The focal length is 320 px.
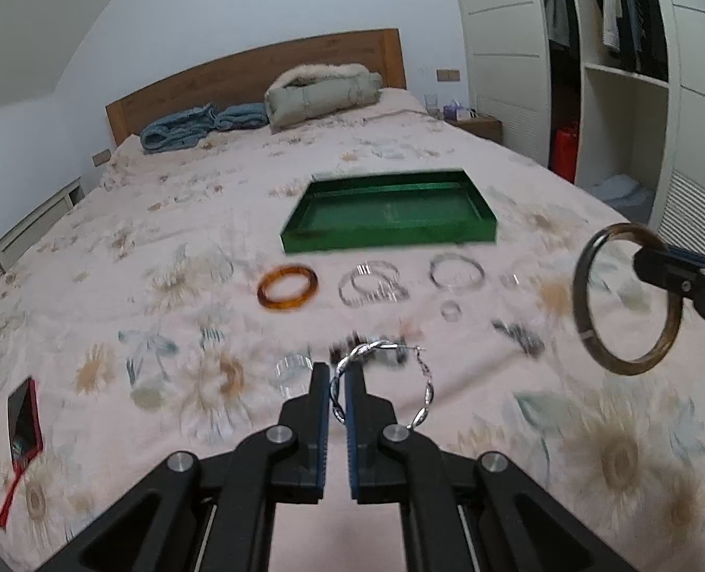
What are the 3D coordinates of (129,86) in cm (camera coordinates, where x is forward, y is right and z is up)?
(134.6, -136.7, 124.7)

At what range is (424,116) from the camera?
4.084 feet

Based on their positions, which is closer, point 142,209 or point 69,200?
point 142,209

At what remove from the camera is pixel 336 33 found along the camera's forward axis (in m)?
1.426

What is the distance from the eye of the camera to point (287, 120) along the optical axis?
1.271m

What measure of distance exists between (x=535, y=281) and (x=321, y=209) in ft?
1.235

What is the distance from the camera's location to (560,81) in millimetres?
1075

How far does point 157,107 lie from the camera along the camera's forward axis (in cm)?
146.3

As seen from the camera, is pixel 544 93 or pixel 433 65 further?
pixel 433 65

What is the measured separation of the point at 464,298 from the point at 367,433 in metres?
0.288

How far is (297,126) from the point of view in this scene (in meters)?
1.295

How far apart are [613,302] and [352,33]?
1898 mm

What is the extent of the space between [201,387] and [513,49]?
1909 mm

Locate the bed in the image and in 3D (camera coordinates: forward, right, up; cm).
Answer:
[578,431], at (19.5, 18.5, -11.7)

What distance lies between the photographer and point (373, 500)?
2.44 inches

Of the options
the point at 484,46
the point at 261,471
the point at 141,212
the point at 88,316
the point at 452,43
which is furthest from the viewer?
the point at 452,43

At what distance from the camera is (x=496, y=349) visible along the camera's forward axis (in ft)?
0.910

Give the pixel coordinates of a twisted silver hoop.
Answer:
(384,384)

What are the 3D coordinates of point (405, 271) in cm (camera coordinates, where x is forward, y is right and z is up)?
(38.6, 6.4, 1.7)
